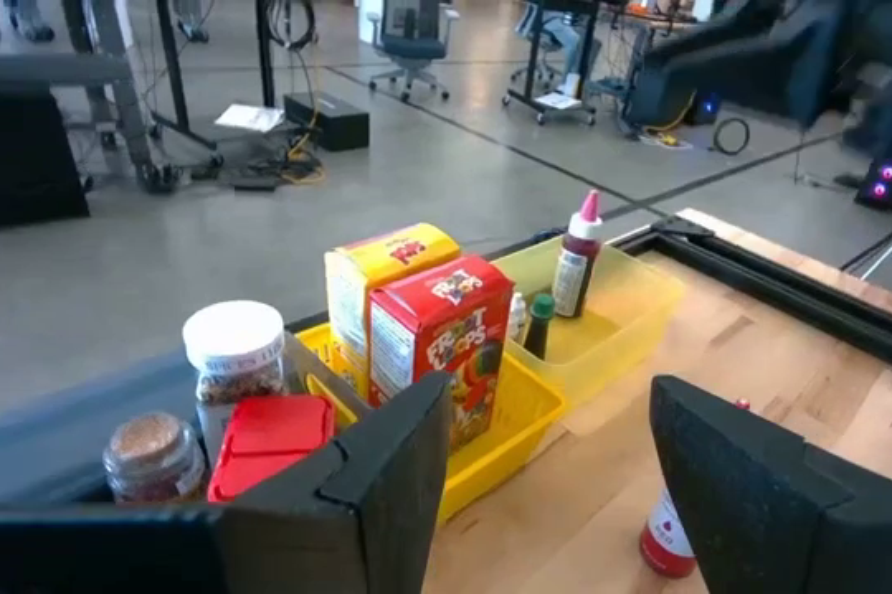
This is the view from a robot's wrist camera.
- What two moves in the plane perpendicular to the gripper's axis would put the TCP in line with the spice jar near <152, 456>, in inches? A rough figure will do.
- You'd move 7 inches left and 4 inches down.
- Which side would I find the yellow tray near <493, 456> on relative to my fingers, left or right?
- Left, I think.
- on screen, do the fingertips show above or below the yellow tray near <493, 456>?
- In the shot, the fingertips are above the yellow tray near <493, 456>.
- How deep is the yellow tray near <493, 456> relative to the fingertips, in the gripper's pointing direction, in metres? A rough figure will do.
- 0.15 metres or so.
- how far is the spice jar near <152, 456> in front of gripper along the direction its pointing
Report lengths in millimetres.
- Still 111 millimetres.
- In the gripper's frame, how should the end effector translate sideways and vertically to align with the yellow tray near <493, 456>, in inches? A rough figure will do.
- Shift 1 inch left and 5 inches down.
